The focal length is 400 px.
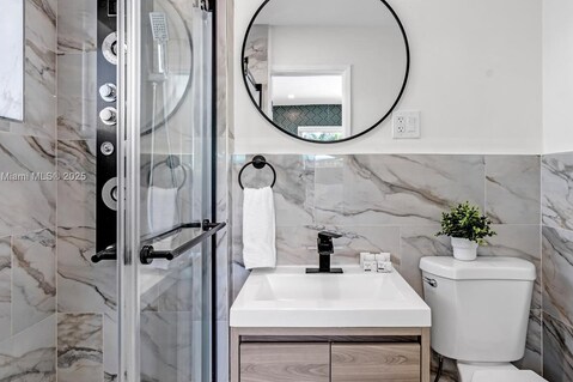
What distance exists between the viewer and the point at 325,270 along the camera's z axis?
1605 millimetres

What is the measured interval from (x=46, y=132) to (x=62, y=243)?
0.96 feet

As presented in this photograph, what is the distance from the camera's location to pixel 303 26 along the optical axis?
166cm

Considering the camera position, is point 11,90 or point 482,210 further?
point 482,210

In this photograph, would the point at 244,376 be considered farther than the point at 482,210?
No

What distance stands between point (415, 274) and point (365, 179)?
1.50 feet

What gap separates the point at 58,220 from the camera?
43.2 inches

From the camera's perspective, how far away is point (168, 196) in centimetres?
106

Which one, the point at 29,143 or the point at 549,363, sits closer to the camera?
the point at 29,143

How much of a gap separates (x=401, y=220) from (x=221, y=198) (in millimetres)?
756

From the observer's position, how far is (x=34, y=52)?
98 centimetres

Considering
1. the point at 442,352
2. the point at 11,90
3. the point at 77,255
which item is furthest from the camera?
the point at 442,352

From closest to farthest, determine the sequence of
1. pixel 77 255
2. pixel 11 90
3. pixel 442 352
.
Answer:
pixel 11 90
pixel 77 255
pixel 442 352

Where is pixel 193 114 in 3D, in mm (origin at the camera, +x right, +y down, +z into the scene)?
(-296, -246, 1285)

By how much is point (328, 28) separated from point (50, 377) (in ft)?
5.05

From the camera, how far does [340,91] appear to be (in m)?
1.67

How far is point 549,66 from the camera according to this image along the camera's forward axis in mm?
1569

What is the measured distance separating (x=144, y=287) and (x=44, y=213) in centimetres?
37

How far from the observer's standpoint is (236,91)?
1712mm

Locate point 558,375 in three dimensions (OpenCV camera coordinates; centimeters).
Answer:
(108, 73, 151)

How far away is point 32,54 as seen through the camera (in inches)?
38.4

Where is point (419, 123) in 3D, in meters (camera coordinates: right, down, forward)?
(0.57, -0.29, 1.66)

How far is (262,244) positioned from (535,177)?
1196mm
